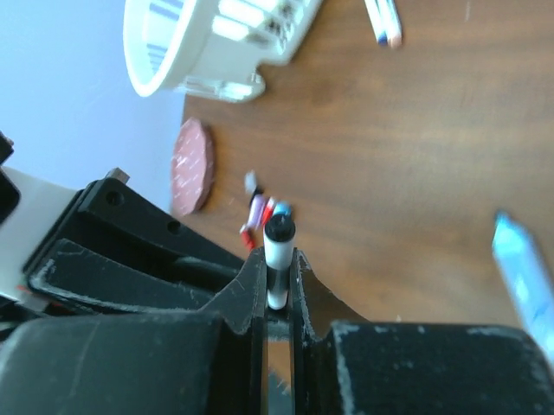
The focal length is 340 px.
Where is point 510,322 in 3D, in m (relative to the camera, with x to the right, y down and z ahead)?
(0.160, 0.077, 0.237)

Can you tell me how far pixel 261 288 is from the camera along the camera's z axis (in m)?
0.097

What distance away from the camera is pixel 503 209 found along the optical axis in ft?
0.805

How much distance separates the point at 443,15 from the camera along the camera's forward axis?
0.957ft

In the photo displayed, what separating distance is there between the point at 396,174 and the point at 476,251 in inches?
3.89

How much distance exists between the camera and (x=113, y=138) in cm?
75.4

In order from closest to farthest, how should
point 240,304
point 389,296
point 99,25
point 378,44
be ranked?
point 240,304, point 389,296, point 378,44, point 99,25

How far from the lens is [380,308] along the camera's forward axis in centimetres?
32.4

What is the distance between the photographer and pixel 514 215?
240 mm

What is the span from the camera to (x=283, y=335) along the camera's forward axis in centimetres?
15.6

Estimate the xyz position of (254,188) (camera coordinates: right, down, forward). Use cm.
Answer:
(-4.4, -3.5, 50.1)

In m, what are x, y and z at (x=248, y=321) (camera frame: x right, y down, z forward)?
(-0.008, 0.023, 0.072)

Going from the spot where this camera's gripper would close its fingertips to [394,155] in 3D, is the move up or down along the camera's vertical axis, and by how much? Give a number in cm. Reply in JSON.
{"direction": "up", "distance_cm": 7.3}

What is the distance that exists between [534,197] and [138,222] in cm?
25.1

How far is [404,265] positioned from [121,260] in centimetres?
23.8

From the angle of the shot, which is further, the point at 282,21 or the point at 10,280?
the point at 282,21

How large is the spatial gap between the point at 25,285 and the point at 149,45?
543 mm

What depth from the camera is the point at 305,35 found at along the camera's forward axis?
443mm

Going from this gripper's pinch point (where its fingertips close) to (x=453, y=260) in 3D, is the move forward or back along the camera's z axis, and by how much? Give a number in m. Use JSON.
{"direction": "forward", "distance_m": 0.123}

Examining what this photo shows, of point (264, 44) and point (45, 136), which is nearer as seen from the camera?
point (264, 44)

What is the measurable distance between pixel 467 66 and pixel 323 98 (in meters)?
0.170

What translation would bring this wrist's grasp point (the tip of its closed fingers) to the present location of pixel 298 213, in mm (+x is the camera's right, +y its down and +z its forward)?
(19, -18, 282)

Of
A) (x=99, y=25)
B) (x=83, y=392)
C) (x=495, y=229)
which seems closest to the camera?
(x=83, y=392)

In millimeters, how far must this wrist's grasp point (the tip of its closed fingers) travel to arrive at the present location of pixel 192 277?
51

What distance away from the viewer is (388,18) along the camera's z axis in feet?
1.069

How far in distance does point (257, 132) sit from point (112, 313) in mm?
413
